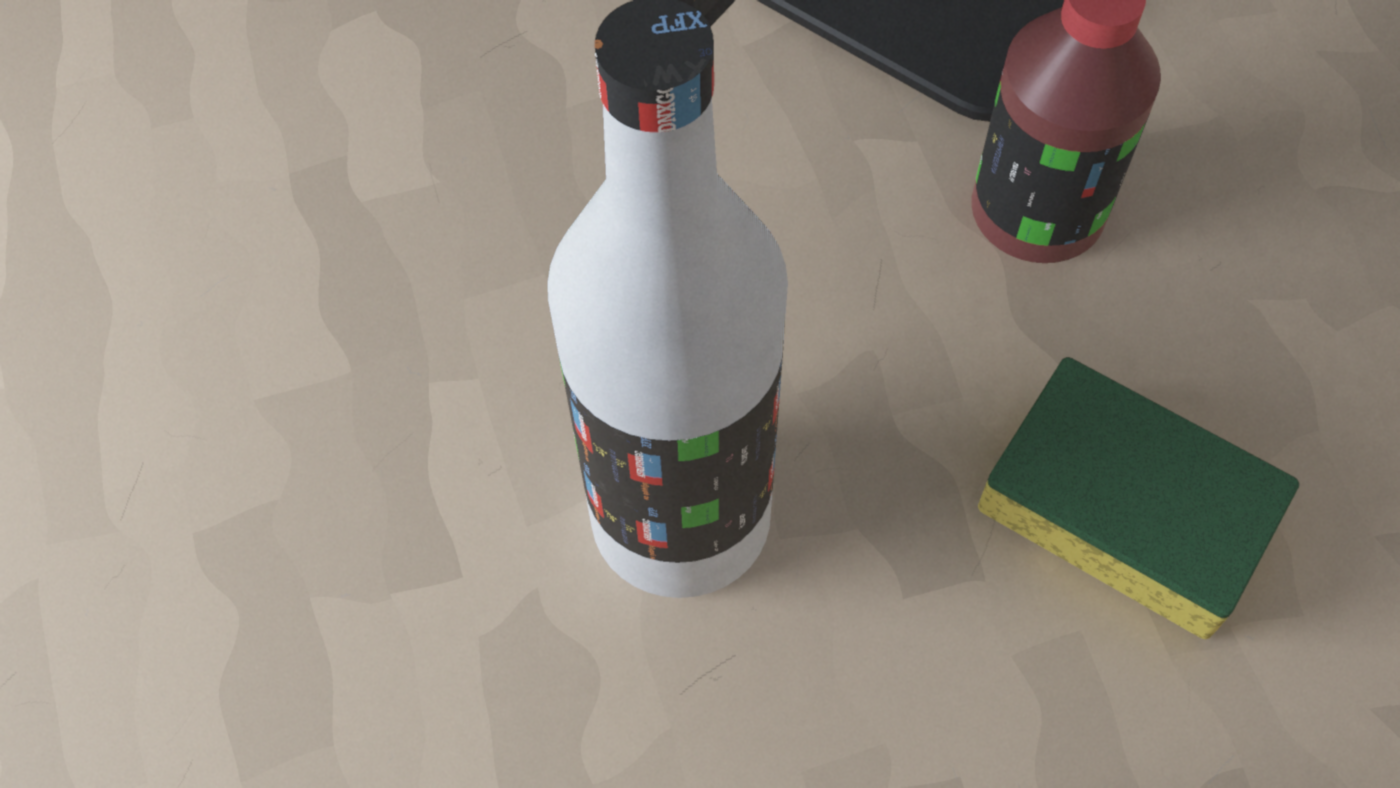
the sponge at (x=1138, y=497) distance from lens: 62.2 centimeters
nearer of point (x=29, y=416) and the bottle at (x=669, y=321): the bottle at (x=669, y=321)
camera range gap point (x=546, y=152) over point (x=566, y=264): 26.8 centimeters
point (x=1007, y=70) observed depth: 63.6 centimeters
